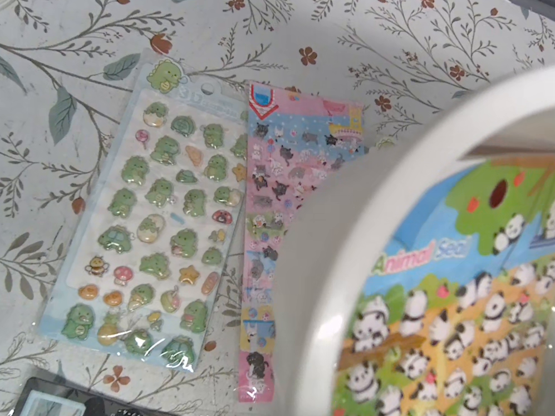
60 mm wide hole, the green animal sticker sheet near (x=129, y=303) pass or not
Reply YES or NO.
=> NO
